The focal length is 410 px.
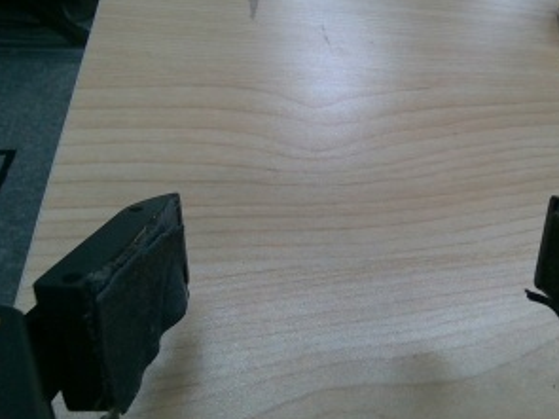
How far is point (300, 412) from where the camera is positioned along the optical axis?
10.1cm

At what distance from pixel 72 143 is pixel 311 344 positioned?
104 millimetres

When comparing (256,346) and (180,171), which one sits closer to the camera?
(256,346)

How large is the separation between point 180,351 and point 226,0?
0.574ft

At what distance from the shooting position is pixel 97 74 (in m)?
0.17

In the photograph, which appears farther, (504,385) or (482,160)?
(482,160)

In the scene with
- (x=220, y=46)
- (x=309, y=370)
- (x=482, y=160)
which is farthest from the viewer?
(x=220, y=46)

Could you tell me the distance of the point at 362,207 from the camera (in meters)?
0.14

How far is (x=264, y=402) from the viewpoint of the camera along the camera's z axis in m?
0.10

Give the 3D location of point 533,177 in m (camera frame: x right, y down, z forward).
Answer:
(0.102, -0.013, 0.155)

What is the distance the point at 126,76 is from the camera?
16.9 centimetres

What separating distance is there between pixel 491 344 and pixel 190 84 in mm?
143

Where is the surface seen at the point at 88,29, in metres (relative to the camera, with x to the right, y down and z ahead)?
(-0.472, -0.448, 1.069)

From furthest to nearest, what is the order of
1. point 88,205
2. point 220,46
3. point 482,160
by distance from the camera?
point 220,46
point 482,160
point 88,205

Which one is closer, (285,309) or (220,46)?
(285,309)

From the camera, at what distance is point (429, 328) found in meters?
0.12

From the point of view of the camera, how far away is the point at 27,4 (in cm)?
100.3

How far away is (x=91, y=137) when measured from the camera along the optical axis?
14.8 cm

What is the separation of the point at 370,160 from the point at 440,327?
0.07m

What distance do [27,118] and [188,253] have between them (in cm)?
98.3

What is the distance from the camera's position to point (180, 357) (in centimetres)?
10.7

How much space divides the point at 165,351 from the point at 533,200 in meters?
0.14

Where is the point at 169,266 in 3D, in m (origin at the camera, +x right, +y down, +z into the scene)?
(-0.022, 0.012, 0.086)
